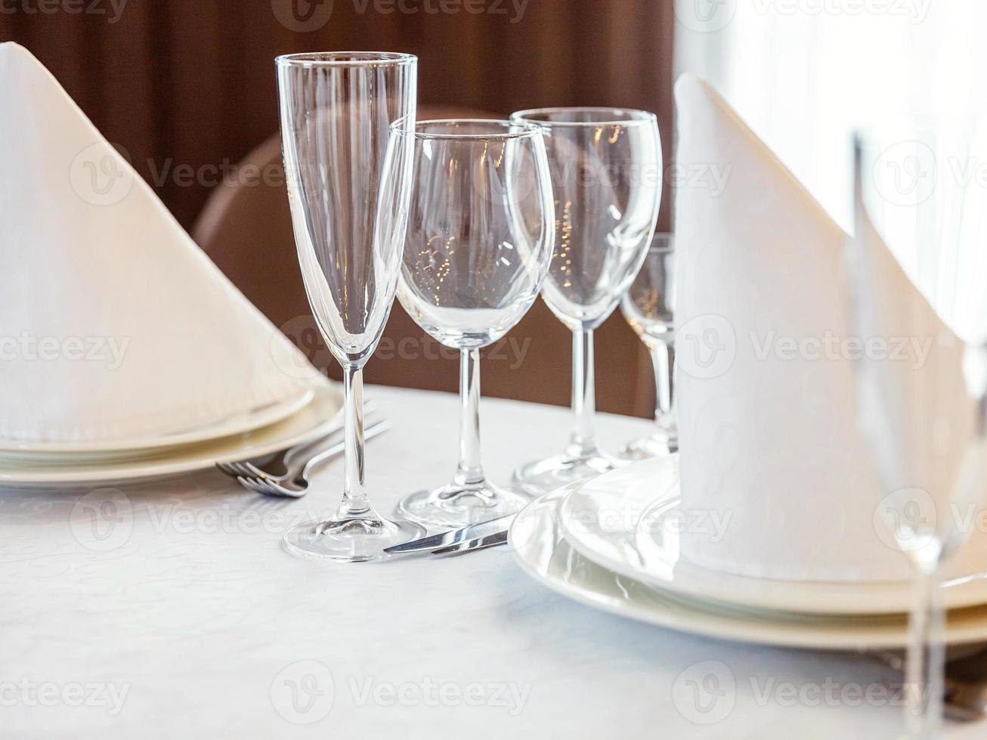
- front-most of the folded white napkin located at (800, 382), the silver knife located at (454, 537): folded white napkin
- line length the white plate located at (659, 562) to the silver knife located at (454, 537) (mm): 131
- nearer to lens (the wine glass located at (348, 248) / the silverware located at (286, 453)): wine glass
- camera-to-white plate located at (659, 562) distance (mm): 732
